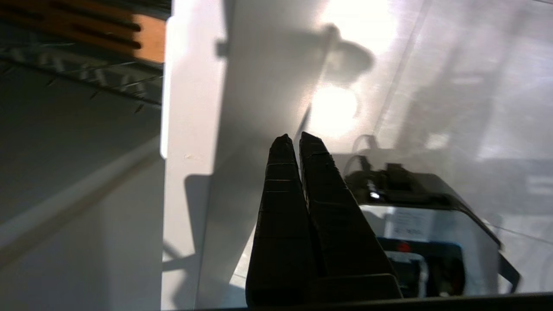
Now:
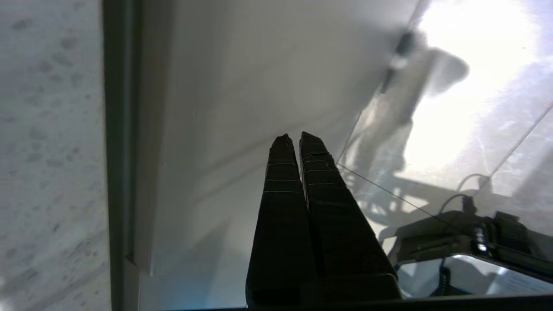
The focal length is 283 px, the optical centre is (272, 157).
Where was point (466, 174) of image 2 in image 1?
[355, 137]
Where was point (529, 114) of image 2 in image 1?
[388, 76]
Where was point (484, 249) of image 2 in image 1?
[377, 195]
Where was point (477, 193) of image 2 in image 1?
[369, 151]
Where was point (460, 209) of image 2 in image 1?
[360, 168]
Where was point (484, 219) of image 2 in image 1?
[378, 172]
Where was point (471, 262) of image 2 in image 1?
[367, 210]
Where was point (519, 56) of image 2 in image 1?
[370, 29]
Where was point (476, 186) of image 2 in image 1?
[366, 146]
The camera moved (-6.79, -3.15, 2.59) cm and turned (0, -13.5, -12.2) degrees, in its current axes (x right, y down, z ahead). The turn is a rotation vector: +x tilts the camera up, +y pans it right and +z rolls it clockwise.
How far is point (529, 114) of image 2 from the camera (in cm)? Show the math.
Match in image 1: (388, 76)
Lens distortion: too large to triangulate
Depth ≈ 64.4 cm
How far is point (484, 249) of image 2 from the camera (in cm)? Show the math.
Match in image 1: (377, 195)
Lens distortion: too large to triangulate
Depth ≈ 60.1 cm
